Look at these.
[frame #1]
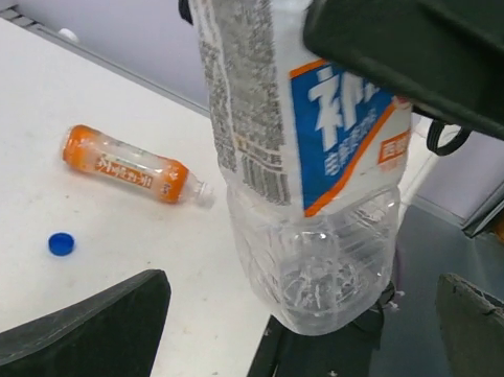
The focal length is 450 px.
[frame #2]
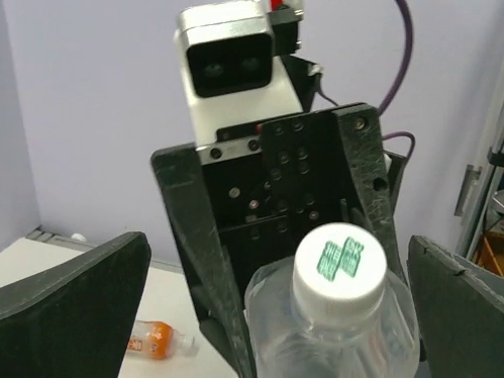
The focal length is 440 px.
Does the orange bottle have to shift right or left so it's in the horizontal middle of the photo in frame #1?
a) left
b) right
b

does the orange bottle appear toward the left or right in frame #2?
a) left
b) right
a

